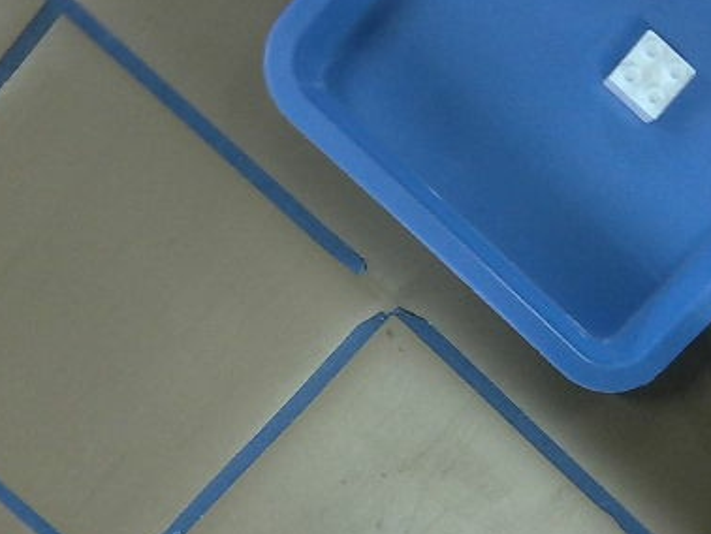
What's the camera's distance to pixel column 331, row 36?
45.0 centimeters
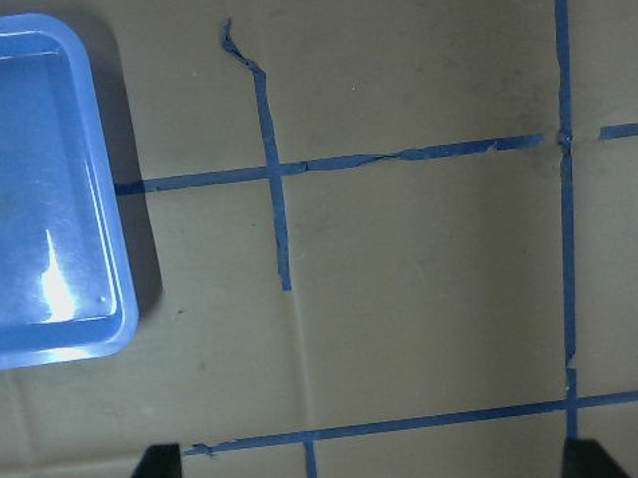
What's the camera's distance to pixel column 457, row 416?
56.1 centimeters
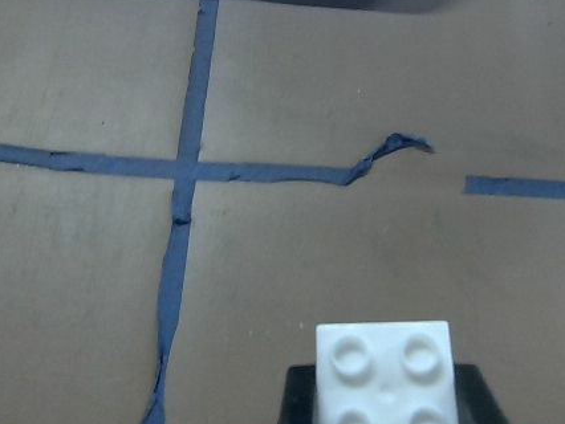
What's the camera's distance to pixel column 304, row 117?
31.0 centimeters
